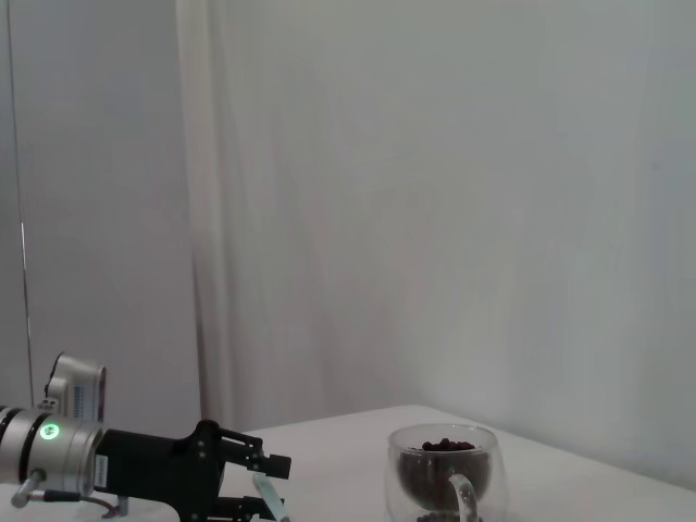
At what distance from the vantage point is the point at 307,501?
0.59 m

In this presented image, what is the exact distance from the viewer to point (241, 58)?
1307mm

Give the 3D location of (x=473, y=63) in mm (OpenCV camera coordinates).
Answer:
(137, -231, 768)

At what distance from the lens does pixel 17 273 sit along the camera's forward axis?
1.35 metres

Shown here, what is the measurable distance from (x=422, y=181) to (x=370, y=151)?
129 millimetres

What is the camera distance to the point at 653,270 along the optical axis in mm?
605

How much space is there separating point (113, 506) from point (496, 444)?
1.134 ft

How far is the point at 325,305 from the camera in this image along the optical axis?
1.14 metres

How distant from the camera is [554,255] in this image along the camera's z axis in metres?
0.70

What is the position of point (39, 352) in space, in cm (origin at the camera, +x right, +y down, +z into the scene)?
(-65.1, 18.7, 137.1)

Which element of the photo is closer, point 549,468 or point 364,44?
point 549,468

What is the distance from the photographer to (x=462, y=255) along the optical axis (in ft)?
2.70

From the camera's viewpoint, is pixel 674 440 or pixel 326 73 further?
pixel 326 73

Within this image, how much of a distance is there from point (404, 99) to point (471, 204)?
18.8 cm

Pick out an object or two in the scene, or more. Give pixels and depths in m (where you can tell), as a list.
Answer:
- spoon handle [266,492]: 0.486 m
- pale curtain [435,195]: 0.856 m
- glass [444,474]

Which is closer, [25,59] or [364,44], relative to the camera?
[364,44]

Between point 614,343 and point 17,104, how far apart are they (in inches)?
47.59

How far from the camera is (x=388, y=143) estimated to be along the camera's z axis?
0.93 meters
